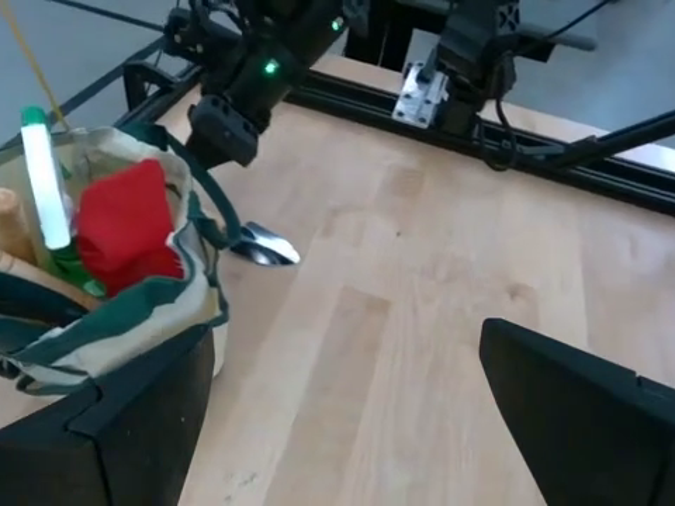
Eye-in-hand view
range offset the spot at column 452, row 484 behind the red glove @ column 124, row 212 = 74 millimeters
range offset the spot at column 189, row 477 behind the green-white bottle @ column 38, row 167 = 53 millimeters
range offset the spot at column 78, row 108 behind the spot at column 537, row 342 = 1863 millimeters
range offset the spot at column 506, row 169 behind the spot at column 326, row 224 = 126 millimeters
